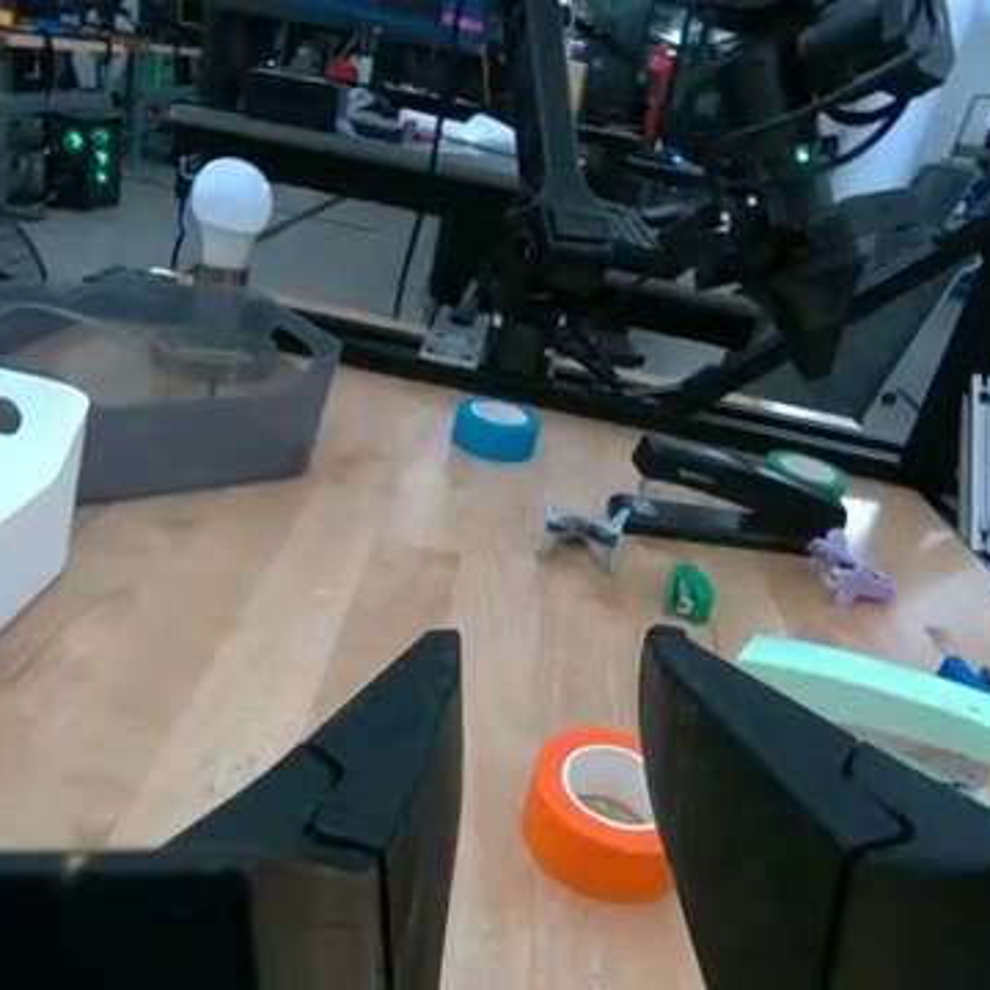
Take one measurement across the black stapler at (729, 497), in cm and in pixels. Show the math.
Actual size ≈ 5.8 cm
Edges: (722, 543), (736, 454)
Apparent size = sqrt((736 - 722)^2 + (543 - 454)^2) = 90 px
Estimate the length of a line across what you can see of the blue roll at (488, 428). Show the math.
Actual size ≈ 6.1 cm
Edges: (454, 420), (537, 441)
Apparent size = sqrt((537 - 454)^2 + (441 - 420)^2) = 86 px
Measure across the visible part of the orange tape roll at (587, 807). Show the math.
Actual size ≈ 6.1 cm
Edges: (568, 732), (607, 900)
Apparent size = sqrt((607 - 568)^2 + (900 - 732)^2) = 172 px
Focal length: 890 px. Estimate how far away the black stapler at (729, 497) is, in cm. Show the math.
Distance = focal length * actual size / apparent size = 890 * 5.8 / 90 = 57.4 cm
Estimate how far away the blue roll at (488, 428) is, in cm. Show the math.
Distance = focal length * actual size / apparent size = 890 * 6.1 / 86 = 63.1 cm
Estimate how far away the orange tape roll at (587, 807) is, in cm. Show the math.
Distance = focal length * actual size / apparent size = 890 * 6.1 / 172 = 31.6 cm
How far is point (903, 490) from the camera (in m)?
0.743
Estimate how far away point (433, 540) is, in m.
0.508
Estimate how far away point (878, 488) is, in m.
0.732
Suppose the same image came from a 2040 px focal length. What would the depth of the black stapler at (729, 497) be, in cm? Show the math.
Distance = focal length * actual size / apparent size = 2040 * 5.8 / 90 = 131.5 cm
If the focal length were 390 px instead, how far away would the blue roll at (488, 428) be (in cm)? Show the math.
Distance = focal length * actual size / apparent size = 390 * 6.1 / 86 = 27.7 cm
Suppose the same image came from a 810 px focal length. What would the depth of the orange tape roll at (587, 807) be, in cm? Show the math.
Distance = focal length * actual size / apparent size = 810 * 6.1 / 172 = 28.7 cm
